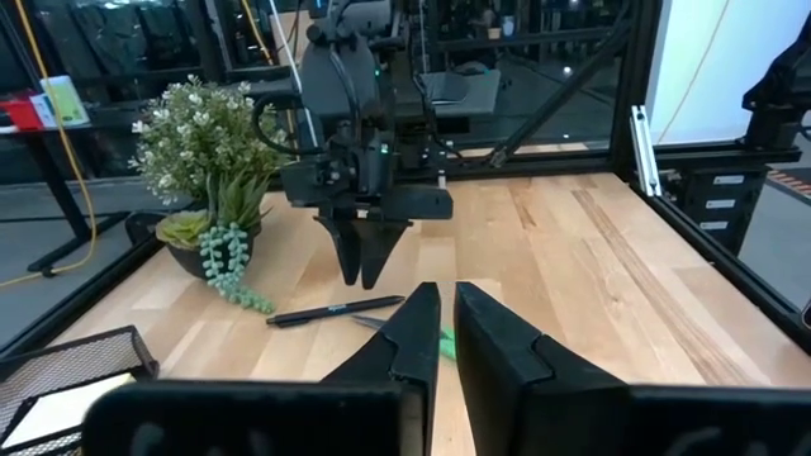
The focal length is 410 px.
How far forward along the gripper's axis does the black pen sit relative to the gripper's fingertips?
268 mm.
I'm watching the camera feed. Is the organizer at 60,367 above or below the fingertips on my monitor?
Below.
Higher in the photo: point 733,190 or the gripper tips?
Point 733,190.
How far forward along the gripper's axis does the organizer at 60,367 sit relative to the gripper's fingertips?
190 mm.
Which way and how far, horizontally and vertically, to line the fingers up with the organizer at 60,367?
310 mm left, then 173 mm down.
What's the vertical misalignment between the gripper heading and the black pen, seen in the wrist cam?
171 mm down.
